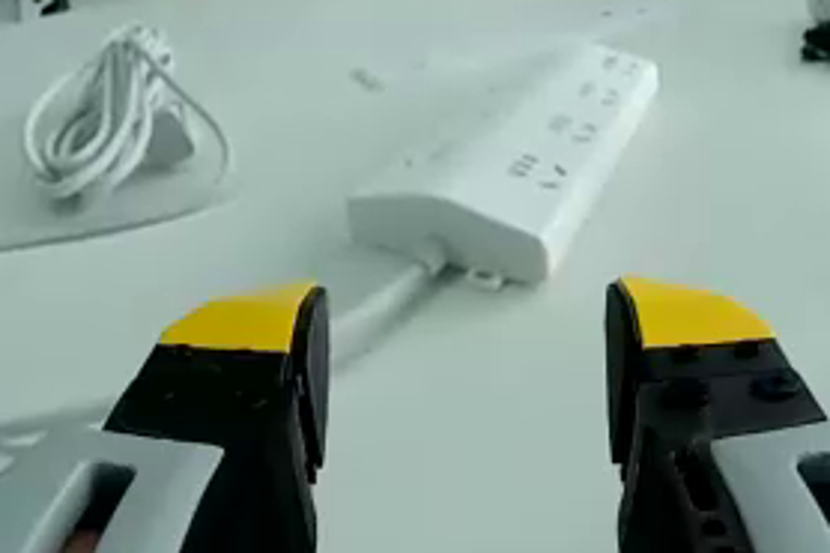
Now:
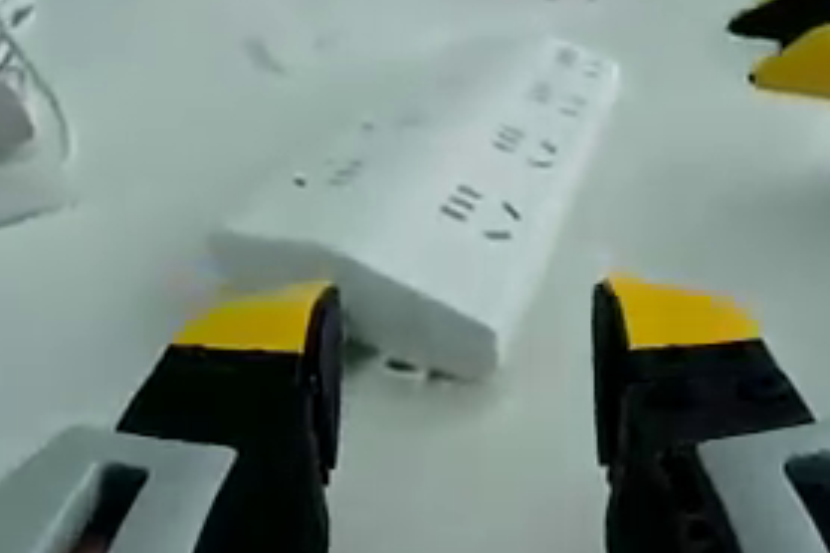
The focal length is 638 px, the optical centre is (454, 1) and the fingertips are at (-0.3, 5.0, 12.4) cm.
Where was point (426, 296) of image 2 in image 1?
[503, 224]
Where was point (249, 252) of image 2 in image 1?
[373, 210]
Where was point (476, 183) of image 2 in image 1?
[535, 152]
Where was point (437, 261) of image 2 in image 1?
[506, 203]
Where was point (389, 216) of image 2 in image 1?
[472, 177]
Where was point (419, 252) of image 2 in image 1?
[494, 198]
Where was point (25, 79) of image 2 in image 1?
[185, 109]
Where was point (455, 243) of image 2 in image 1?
[518, 191]
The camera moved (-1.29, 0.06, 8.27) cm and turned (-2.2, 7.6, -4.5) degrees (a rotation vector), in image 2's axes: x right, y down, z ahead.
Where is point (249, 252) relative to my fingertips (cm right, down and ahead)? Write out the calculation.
In image 1: (373, 210)
Lens distortion: too large to triangulate
Estimated depth ≈ 16.2 cm
Right of the camera ≈ -5.7 cm
Down from the camera ≈ 7.0 cm
From the fingertips = (right, down, depth) − fingertips = (-5.7, 7.0, 16.2) − (-0.3, 5.0, 12.4) = (-5.4, 2.0, 3.8) cm
Is that point where the fingertips would close? no
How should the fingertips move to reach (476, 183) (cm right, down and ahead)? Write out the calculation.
In image 1: (535, 152)
Lens distortion: small
With the camera's turn undone = (535, 152) rotated by (2.2, -7.6, 4.5) degrees = (439, 128)
Parallax in y = 128 − 183 = -55 px
Pixels from centre = 128 − 1 = 127 px
Depth = (focal length × move down − pixels from centre × move ahead) ÷ parallax = (638 × 0.06 − 127 × 8.27) ÷ (-55) = (38.28 − 1050.29) ÷ (-55) = -1012.01 ÷ (-55) = 18.4 cm
Right of the camera ≈ 0.6 cm
Down from the camera ≈ 5.4 cm
From the fingertips = (right, down, depth) − fingertips = (0.6, 5.4, 18.4) − (-0.3, 5.0, 12.4) = (0.9, 0.4, 6.0) cm
Is that point where the fingertips would close? no
